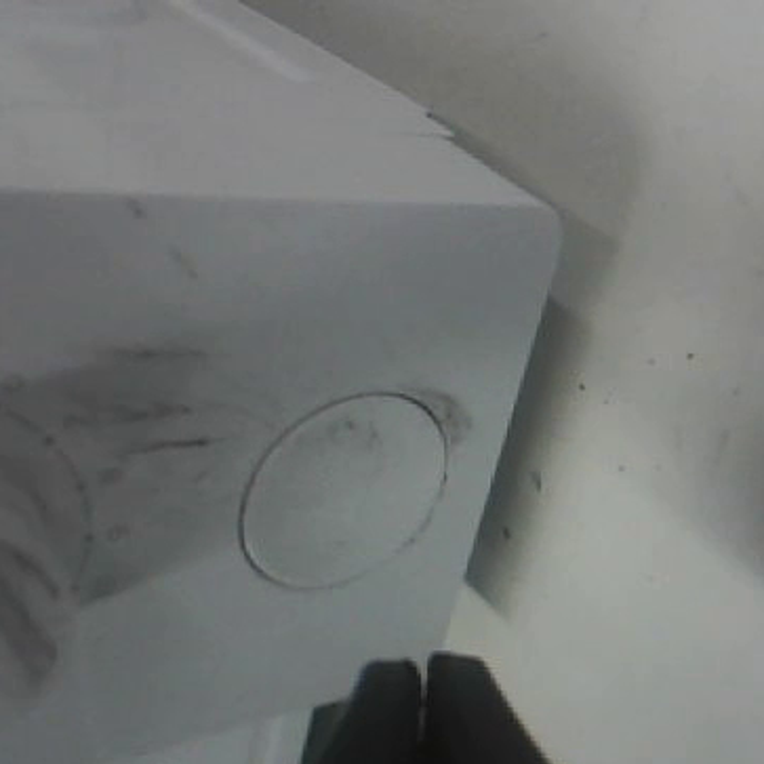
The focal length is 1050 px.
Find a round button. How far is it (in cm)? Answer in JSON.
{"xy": [344, 493], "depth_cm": 15.9}
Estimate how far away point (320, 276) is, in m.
0.14
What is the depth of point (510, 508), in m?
0.20
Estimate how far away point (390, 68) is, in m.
0.22
